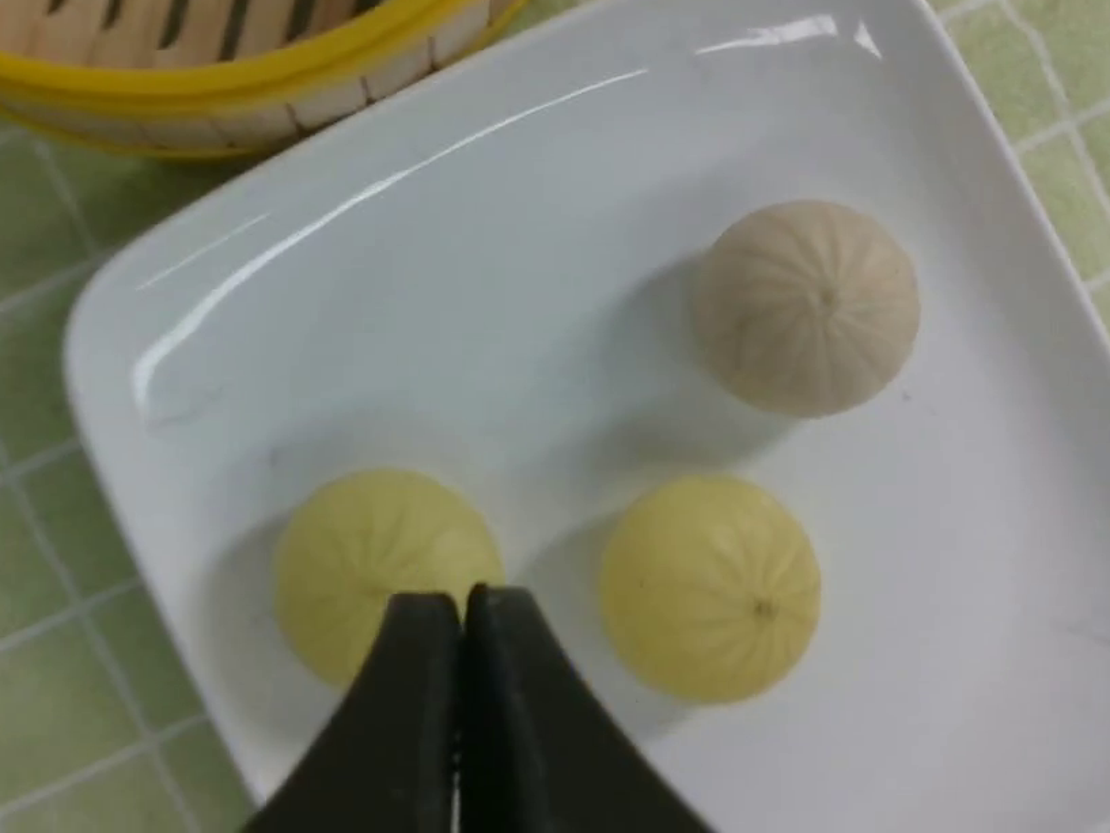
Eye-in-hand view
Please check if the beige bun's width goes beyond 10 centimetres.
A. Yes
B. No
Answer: B.
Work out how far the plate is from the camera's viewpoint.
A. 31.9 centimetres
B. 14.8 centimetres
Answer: A.
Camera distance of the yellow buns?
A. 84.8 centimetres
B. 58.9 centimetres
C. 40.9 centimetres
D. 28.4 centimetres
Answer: D.
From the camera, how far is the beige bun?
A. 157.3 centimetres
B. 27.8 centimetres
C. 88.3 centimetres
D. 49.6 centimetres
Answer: B.
